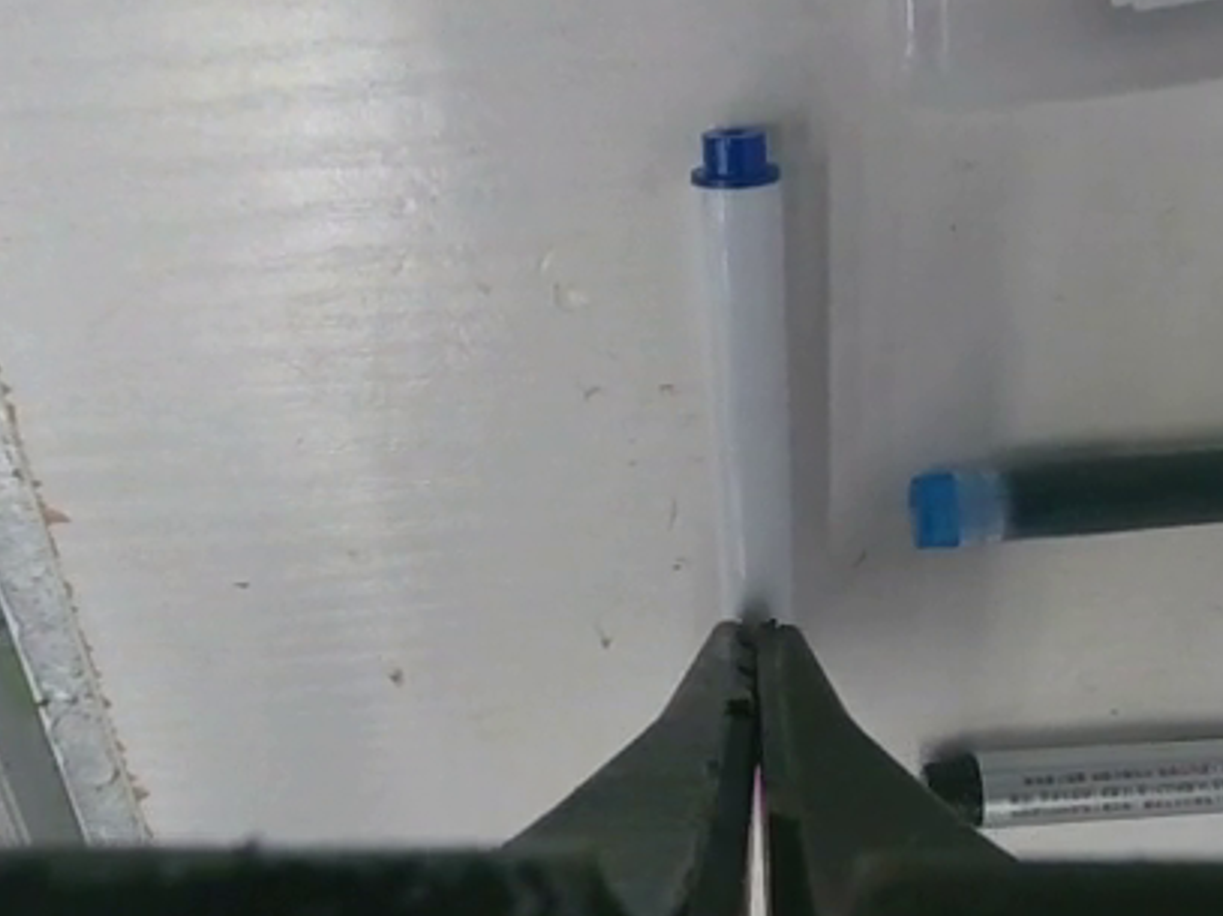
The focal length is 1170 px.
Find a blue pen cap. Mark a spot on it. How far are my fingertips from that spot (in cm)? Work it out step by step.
Where the fingertips would meet: at (759, 645), depth ≈ 14.9 cm
Blue pen cap: at (957, 506), depth ≈ 14.5 cm
Ahead = object depth - fingertip depth = 14.5 - 14.9 = -0.4 cm
Right of the fingertips ≈ 2.4 cm
Down from the fingertips ≈ -1.8 cm
Distance = √(ahead² + right² + down²) = √((-0.4)² + 2.4² + (-1.8)²) = 3.0 cm
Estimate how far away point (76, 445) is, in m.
0.141
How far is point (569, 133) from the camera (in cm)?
12.8
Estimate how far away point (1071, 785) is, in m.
0.165
